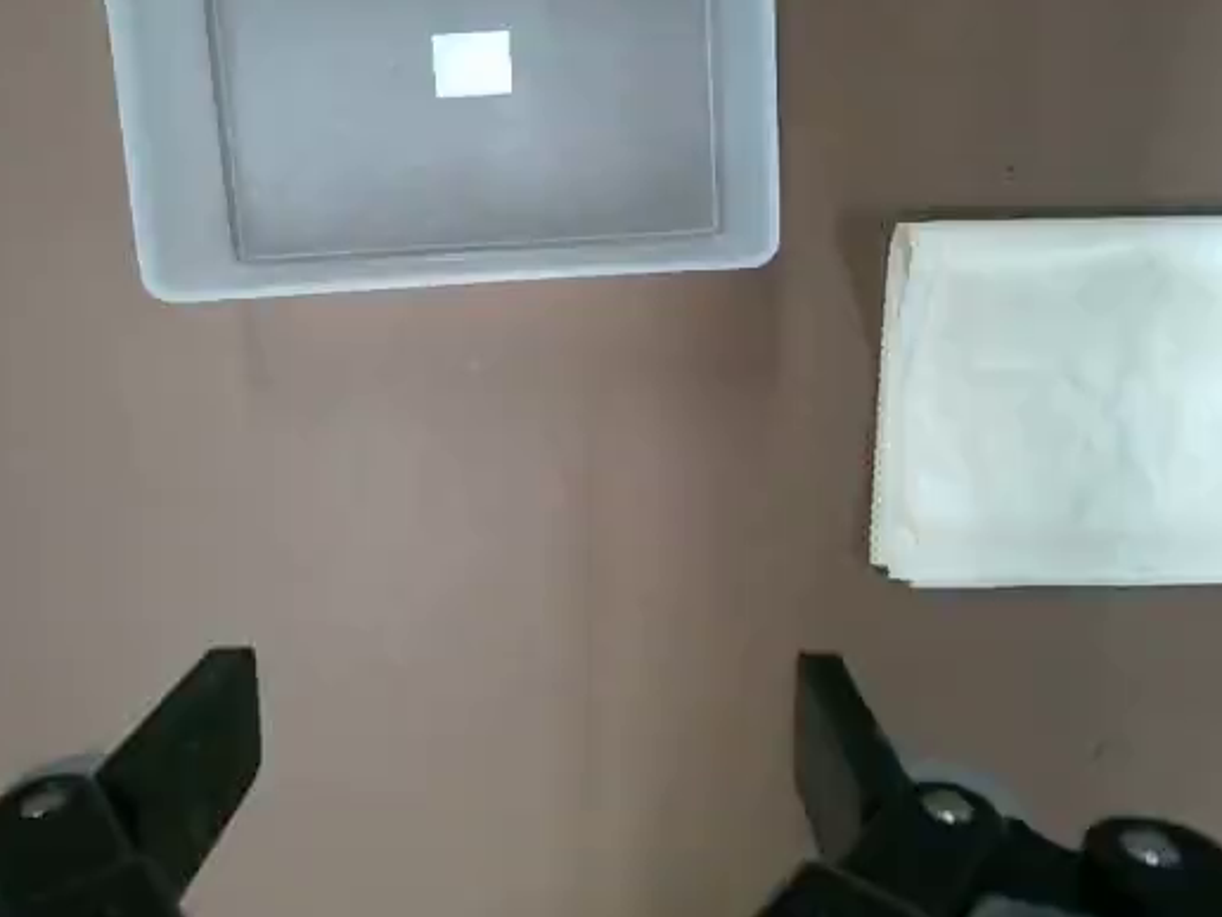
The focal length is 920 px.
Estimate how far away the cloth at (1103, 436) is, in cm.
58.5
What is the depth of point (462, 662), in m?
0.60
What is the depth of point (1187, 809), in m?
0.62
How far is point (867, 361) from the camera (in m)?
0.57
